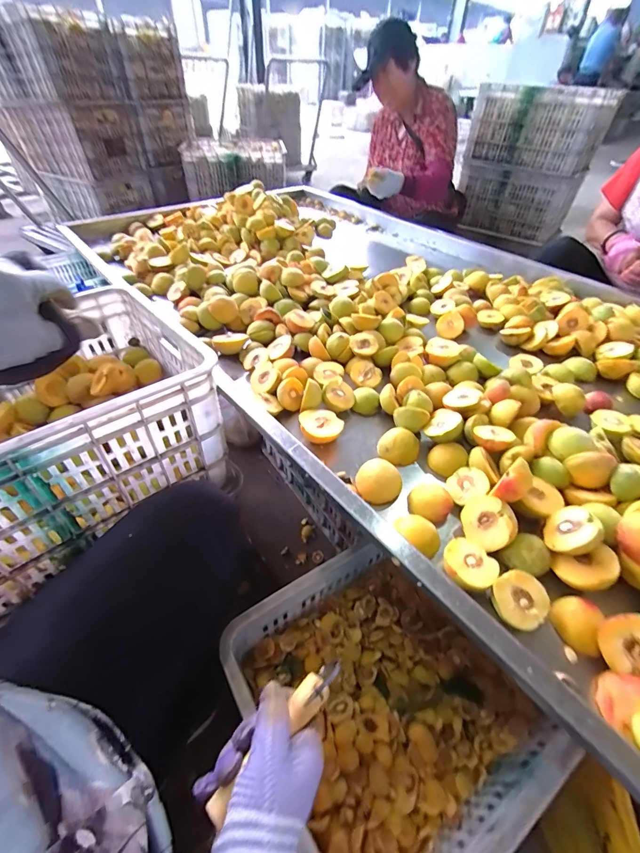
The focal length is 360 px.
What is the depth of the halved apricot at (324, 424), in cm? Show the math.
Edge pixels: (299, 423), (344, 423)
Actual size ≈ 7.6 cm
Size in pixels = 344 - 299 = 45 px
Depth = focal length · actual size / size in pixels = 360 · 7.6 / 45 = 60.8 cm
